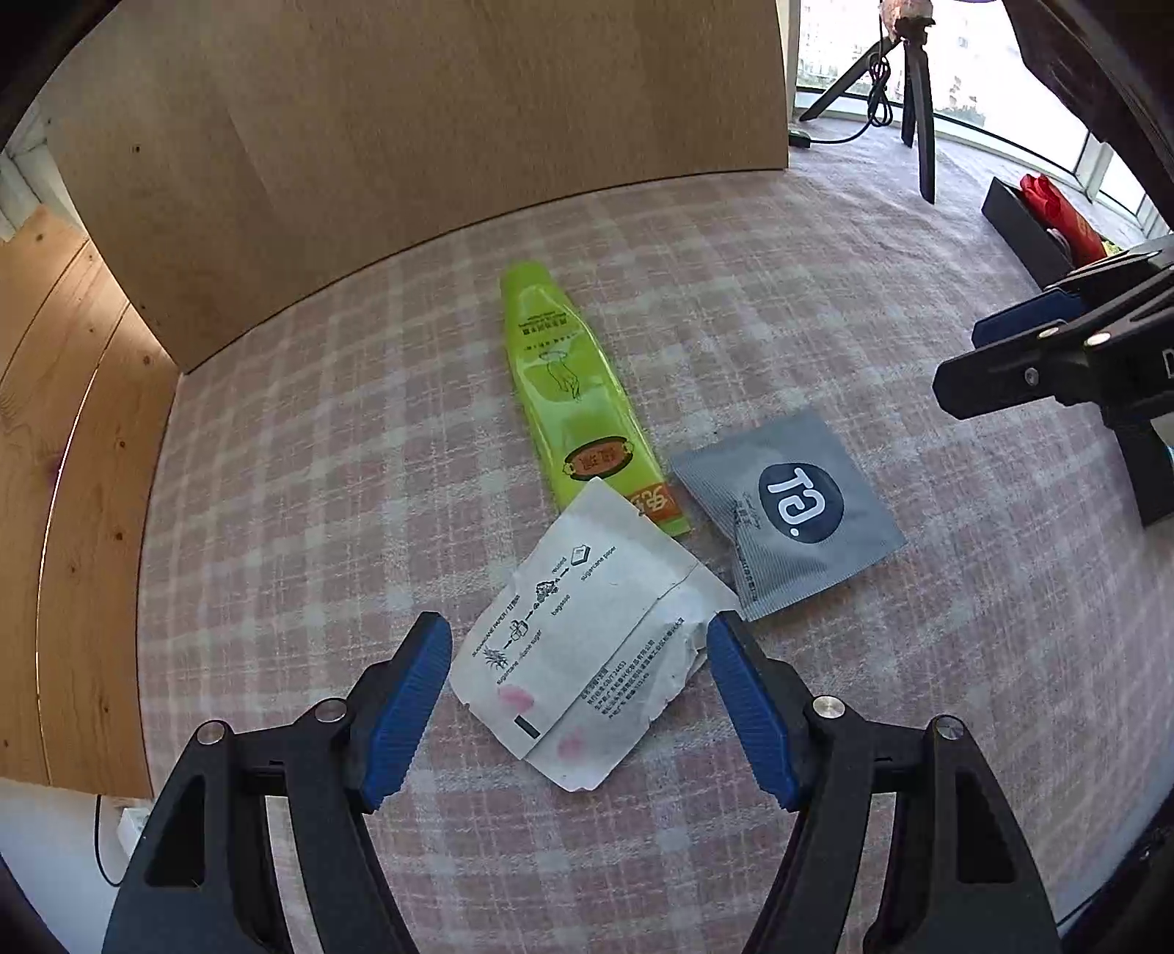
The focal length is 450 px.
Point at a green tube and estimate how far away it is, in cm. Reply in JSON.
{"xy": [571, 397], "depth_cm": 18.2}
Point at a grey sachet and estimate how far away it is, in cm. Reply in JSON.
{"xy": [791, 512], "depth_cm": 14.9}
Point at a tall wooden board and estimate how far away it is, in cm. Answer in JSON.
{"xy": [441, 118], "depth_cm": 19.8}
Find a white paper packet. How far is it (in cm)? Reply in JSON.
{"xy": [593, 637], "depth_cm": 14.1}
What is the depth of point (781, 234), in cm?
22.8
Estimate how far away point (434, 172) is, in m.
0.23
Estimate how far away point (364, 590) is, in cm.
17.7
